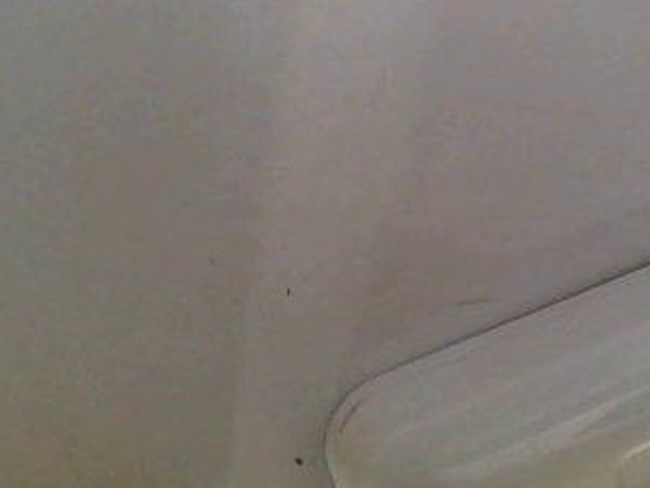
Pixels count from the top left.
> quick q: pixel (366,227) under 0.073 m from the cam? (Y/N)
N.
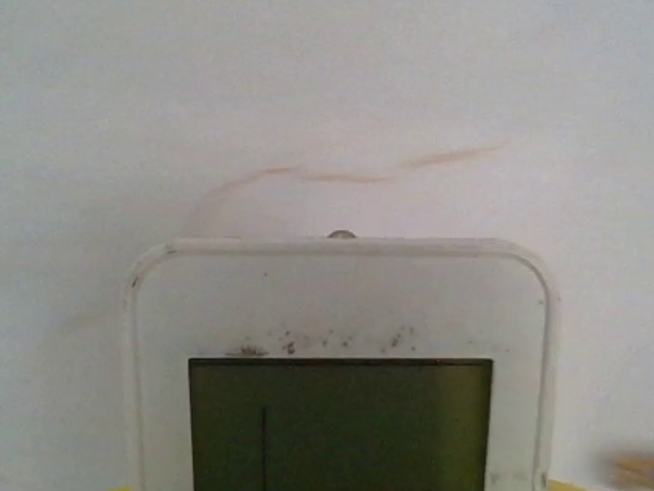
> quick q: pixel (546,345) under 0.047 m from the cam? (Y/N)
N.
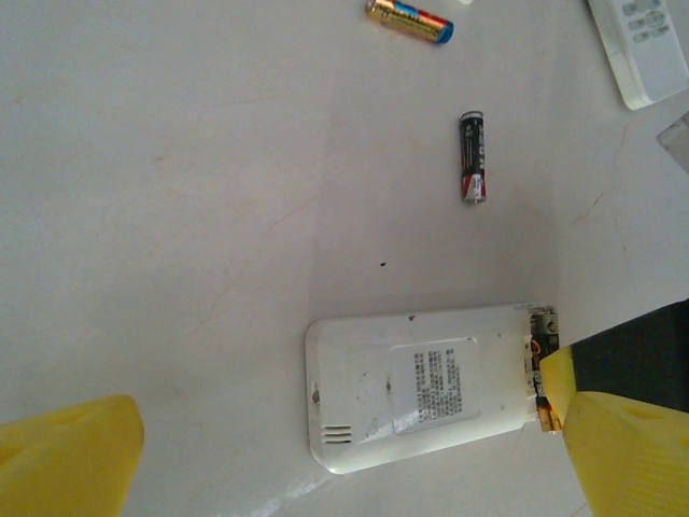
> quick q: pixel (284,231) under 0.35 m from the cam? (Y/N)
Y.
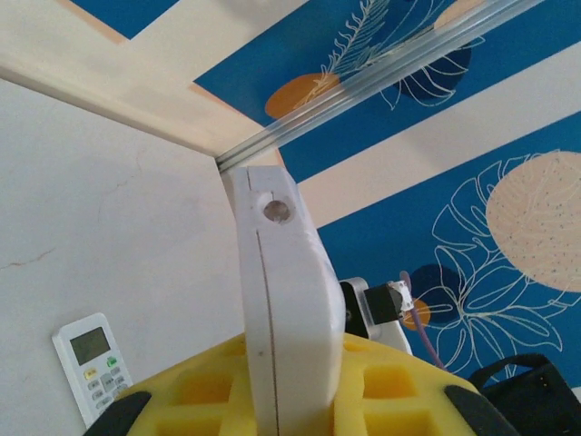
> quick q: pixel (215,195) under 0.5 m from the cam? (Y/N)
N.
